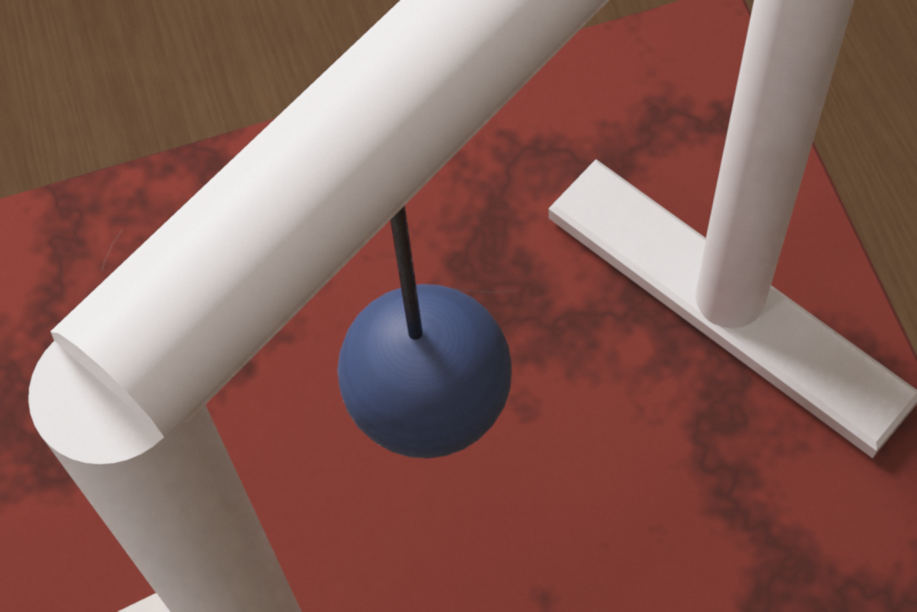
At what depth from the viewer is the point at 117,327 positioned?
0.278 metres

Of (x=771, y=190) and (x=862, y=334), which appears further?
(x=862, y=334)

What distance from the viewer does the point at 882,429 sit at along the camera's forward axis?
63.0 cm

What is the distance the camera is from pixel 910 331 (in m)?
1.580

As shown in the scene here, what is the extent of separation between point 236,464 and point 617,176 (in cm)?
19.1

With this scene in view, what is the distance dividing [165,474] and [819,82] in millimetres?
275

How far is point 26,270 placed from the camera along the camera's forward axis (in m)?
0.690

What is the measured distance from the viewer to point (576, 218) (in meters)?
0.673

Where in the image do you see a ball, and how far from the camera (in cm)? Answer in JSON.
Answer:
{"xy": [425, 373], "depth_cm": 39.1}

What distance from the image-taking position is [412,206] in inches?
27.38

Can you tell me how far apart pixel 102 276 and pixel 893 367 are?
0.319 meters

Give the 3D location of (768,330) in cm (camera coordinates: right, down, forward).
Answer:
(12.0, 1.0, 64.9)

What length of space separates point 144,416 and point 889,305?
17.59 inches

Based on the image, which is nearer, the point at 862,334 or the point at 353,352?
the point at 353,352

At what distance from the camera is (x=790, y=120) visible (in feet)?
1.682

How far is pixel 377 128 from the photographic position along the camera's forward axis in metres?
0.294

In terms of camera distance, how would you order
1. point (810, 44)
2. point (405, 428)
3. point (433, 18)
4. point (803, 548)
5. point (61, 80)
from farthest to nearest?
point (61, 80) → point (803, 548) → point (810, 44) → point (405, 428) → point (433, 18)

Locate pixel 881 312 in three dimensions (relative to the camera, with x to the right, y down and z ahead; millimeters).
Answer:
(168, 3, 666)
